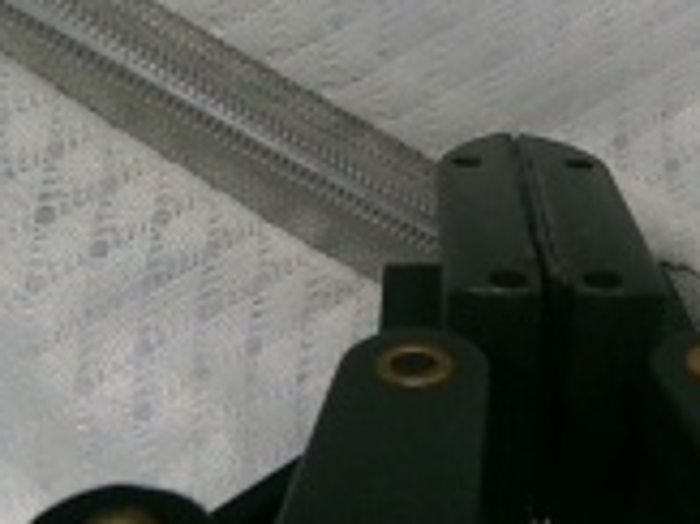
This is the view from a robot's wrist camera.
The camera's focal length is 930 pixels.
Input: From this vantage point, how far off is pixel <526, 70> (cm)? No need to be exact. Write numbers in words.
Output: Twelve centimetres.
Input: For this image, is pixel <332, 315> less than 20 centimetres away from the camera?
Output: Yep.
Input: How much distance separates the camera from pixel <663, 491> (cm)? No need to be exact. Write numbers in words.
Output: Seven centimetres.
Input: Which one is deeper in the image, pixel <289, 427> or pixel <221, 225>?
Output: Pixel <221, 225>.
